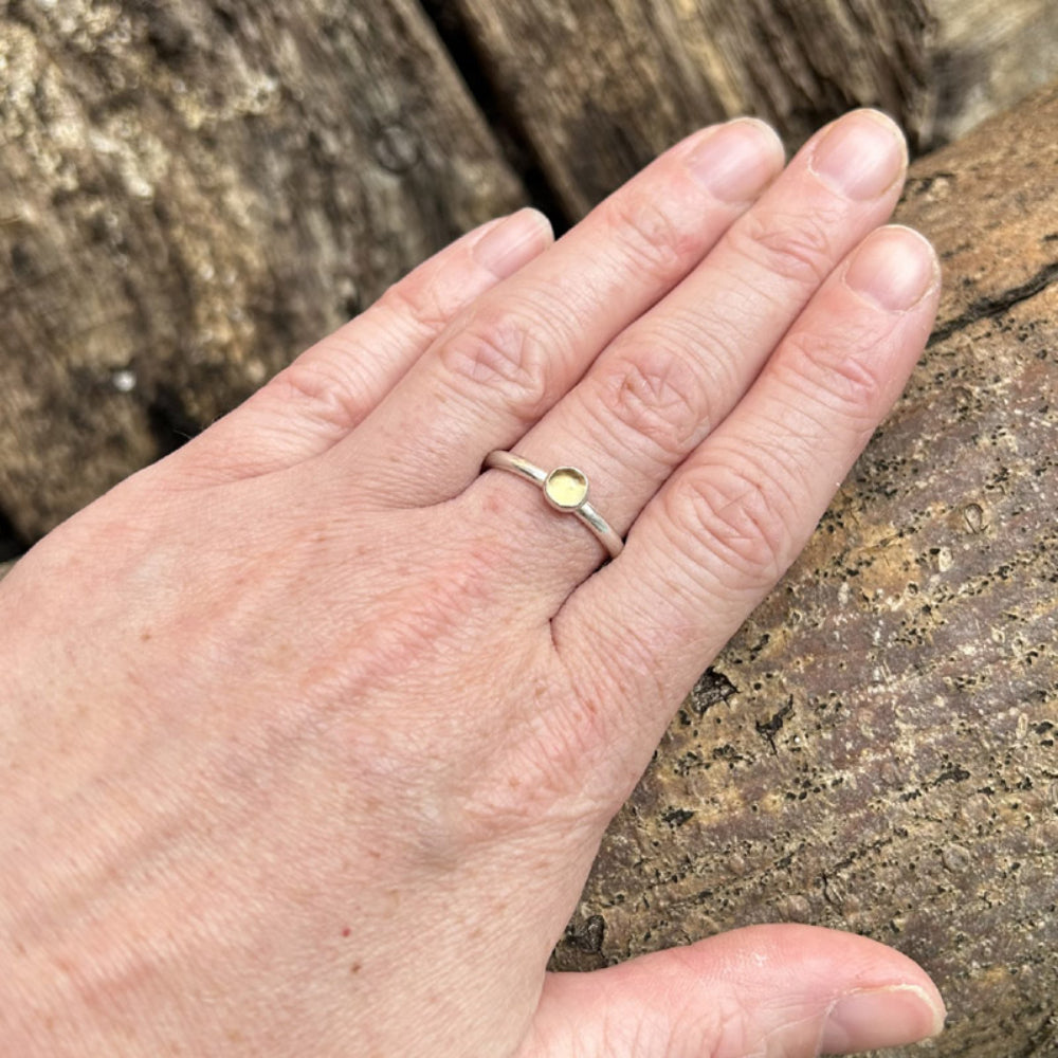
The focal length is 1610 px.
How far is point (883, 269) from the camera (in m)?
0.208
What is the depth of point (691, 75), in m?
0.260
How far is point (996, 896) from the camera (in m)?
0.204
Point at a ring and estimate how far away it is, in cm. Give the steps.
Location: (561, 493)
Edges: (497, 449), (623, 541)
Size in pixels = √((623 − 497)² + (541 − 449)²) = 156 px
Physical size ≈ 2.0 cm
Depth = focal length × physical size ÷ size in pixels = 1610 × 2.0 ÷ 156 = 20.6 cm
